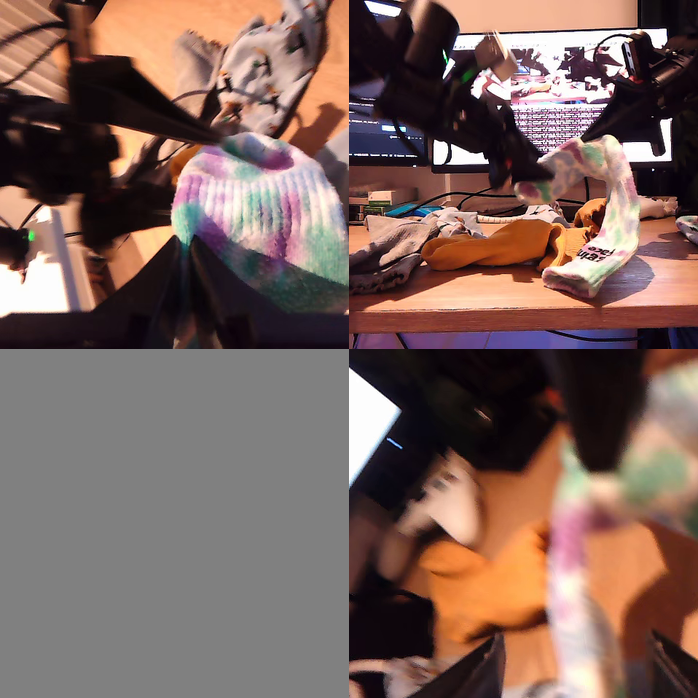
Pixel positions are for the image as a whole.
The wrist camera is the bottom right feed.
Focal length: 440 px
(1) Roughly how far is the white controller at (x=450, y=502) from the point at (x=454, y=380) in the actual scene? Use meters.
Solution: 0.189 m.
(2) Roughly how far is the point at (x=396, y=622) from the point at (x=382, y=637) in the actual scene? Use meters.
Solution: 0.019 m.
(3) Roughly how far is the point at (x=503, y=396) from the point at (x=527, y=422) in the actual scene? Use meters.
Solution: 0.100 m.
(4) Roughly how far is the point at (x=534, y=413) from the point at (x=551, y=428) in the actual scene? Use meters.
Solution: 0.026 m.
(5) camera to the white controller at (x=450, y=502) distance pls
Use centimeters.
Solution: 46.4 cm.
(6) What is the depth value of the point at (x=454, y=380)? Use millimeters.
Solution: 571 mm.
